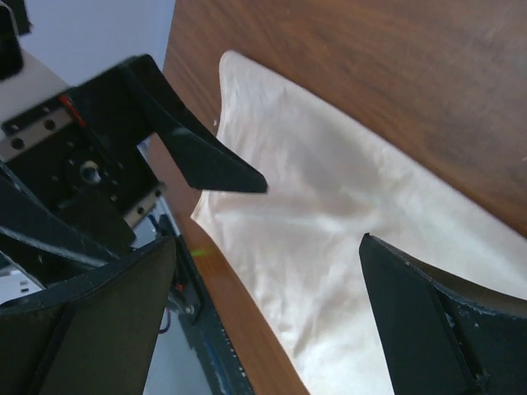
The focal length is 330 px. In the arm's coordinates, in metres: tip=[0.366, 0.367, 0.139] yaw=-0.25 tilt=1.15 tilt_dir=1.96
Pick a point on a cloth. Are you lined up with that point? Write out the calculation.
Cloth: pixel (342, 184)
Going straight down, the gripper lands at: (408, 223)
Error right in the image ≈ -0.057 m
Error up in the image ≈ 0.027 m
Image right, in the arm's axes = (cos(yaw), sin(yaw)) = (cos(-0.25), sin(-0.25)) = (0.969, -0.247)
Image up, in the arm's axes = (-sin(yaw), cos(yaw)) = (0.247, 0.969)
Move = error right × image right + error up × image up = -0.057 × (0.969, -0.247) + 0.027 × (0.247, 0.969) = (-0.049, 0.040) m
Goal = tip + move = (0.366, 0.367) + (-0.049, 0.040) = (0.317, 0.407) m
Length of the move = √((-0.049)² + 0.040²) = 0.063 m
Lined up (within 0.02 m)? 0.063 ≥ 0.02, so no
